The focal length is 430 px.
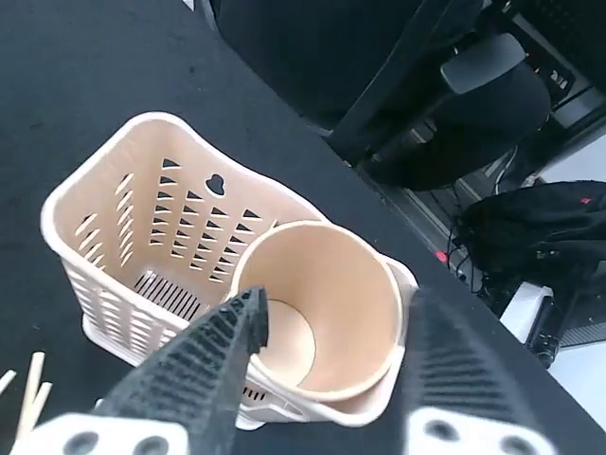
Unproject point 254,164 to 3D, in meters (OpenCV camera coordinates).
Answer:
(-0.036, -0.048, 0.359)

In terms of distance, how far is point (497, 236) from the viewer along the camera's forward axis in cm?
77.7

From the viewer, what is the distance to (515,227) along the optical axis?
29.81 inches

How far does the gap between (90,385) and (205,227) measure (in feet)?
0.40

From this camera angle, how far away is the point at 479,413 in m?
0.08

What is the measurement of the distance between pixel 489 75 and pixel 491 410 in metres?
0.56

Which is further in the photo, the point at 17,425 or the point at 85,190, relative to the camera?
the point at 17,425

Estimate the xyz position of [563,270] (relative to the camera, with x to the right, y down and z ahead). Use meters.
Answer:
(0.440, 0.081, 0.714)

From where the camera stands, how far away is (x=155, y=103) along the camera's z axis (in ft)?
1.14

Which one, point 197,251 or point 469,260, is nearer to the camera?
point 197,251

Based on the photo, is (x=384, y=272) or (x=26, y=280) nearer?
(x=384, y=272)

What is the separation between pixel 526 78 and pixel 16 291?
0.66 metres

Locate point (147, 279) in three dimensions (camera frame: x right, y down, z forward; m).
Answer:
(-0.106, 0.040, 0.303)

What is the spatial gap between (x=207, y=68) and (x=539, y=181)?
0.76 metres

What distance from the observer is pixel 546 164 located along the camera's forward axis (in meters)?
0.86

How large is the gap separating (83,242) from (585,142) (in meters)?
0.91

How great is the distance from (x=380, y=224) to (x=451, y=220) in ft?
1.89

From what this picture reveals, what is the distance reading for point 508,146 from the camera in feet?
2.28

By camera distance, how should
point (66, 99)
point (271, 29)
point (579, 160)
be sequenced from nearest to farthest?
point (66, 99) → point (271, 29) → point (579, 160)

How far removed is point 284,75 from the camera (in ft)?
2.04

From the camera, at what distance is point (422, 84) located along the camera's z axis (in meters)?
0.60

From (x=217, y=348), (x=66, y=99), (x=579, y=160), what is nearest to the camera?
(x=217, y=348)

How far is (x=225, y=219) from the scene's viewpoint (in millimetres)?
243
